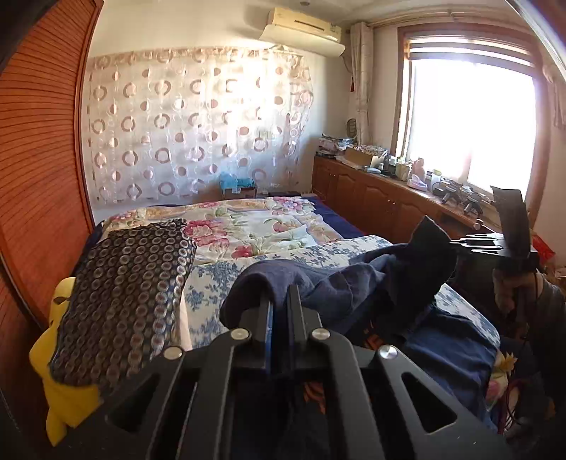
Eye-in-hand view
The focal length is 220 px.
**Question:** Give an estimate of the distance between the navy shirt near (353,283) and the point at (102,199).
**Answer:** 2279 mm

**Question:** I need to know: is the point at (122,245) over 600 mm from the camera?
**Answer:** No

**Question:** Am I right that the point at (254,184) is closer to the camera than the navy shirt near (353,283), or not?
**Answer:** No

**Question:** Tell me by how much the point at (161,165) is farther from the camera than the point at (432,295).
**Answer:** 1440 mm

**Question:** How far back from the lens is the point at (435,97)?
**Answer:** 1303 mm

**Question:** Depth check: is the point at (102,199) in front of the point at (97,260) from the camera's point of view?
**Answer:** No

